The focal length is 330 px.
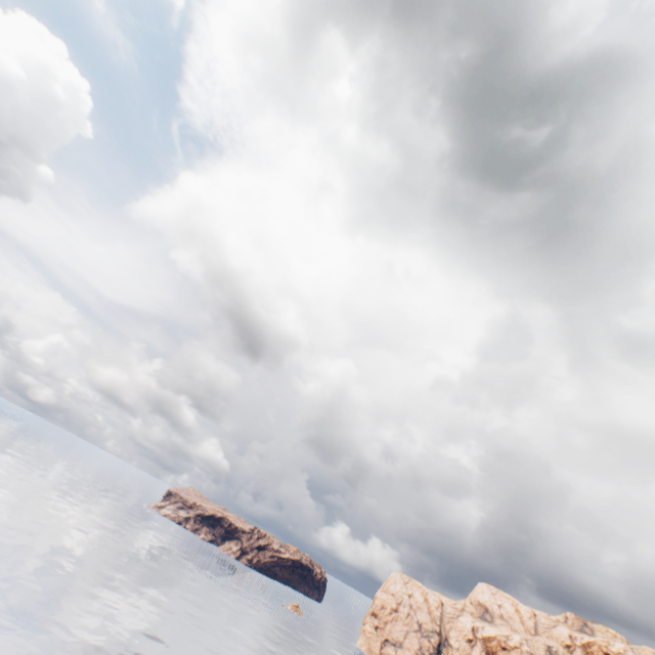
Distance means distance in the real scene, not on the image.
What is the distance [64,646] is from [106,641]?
7.07 metres

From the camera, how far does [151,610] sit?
60.8 m

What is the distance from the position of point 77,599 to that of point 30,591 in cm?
730

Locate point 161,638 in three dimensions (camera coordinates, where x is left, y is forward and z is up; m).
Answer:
(27.01, 53.19, -50.45)

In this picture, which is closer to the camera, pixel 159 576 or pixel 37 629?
pixel 37 629

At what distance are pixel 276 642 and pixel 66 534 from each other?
55.4 m

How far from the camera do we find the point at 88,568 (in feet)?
208

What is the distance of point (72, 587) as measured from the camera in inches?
2108

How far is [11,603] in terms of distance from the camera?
138 feet

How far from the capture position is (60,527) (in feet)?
250

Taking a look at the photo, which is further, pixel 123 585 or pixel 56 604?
pixel 123 585

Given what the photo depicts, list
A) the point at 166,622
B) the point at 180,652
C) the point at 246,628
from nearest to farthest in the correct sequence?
the point at 180,652 < the point at 166,622 < the point at 246,628

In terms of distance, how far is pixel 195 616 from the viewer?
6856 cm

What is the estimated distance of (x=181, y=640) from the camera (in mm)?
56094

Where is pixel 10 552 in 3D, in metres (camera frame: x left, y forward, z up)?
(52.32, 54.09, -37.10)

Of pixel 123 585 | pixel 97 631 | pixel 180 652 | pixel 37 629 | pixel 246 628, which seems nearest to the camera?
pixel 37 629

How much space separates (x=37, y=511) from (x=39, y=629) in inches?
2033

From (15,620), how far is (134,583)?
3352cm

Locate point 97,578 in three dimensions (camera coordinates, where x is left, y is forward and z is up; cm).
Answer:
(4306, 6138, -4709)

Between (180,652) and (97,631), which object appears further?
(180,652)

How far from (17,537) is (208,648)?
40246 millimetres

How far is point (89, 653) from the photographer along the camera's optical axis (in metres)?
40.9

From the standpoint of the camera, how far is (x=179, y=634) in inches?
2274
